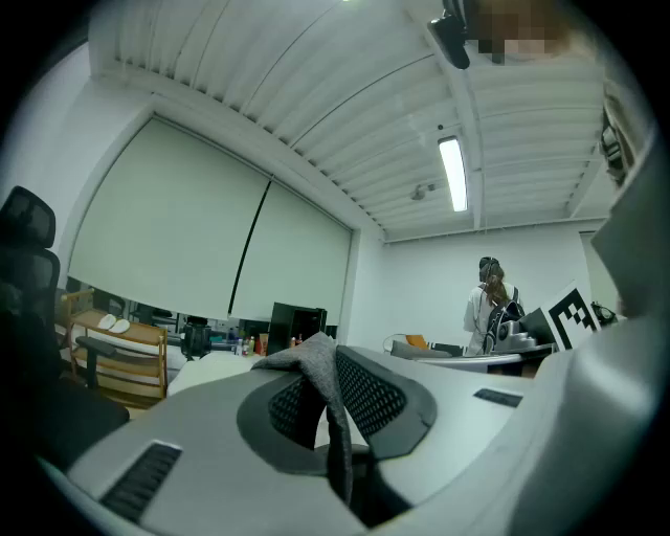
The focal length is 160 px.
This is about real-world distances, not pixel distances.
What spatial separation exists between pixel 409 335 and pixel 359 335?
0.885 meters

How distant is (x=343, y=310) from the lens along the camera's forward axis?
2638mm

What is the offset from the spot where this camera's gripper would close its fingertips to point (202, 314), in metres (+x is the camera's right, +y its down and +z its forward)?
(-1.274, 0.386, 1.105)

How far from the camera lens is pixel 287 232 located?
1970 millimetres

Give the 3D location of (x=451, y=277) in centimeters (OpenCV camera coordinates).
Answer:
(216.3, 17.5, 256.2)

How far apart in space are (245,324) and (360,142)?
276.8 centimetres

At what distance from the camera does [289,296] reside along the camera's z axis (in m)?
1.954

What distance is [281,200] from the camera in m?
1.910

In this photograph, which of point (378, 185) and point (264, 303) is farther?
point (378, 185)

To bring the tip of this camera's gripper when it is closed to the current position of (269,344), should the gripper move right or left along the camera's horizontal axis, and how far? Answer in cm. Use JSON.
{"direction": "left", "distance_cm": 66.5}

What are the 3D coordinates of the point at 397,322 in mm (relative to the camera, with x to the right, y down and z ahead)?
(1237, 1094, 2964)

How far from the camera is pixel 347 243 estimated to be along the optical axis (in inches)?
113.26

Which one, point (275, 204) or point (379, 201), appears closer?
point (275, 204)

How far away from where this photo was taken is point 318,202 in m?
2.302

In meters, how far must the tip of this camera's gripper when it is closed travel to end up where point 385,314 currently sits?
3.343

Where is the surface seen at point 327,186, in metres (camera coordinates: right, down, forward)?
(-0.125, -1.214, 2.189)

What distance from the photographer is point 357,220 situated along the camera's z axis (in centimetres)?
274.7

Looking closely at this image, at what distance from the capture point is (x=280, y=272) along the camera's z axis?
1.872m

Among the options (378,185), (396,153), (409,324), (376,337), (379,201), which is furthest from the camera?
(376,337)

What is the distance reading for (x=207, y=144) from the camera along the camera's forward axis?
1193 millimetres

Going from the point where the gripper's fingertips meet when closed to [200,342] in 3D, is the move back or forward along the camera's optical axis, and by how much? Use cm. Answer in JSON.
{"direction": "forward", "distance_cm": 98.5}

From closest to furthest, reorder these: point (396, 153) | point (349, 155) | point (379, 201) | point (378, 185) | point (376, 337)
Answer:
point (396, 153) < point (349, 155) < point (378, 185) < point (379, 201) < point (376, 337)

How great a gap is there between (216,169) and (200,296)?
134.9 centimetres

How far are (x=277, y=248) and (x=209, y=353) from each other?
135.8 centimetres

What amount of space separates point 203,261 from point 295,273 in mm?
1085

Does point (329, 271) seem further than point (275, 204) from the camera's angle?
Yes

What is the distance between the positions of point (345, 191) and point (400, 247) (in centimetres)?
177.6
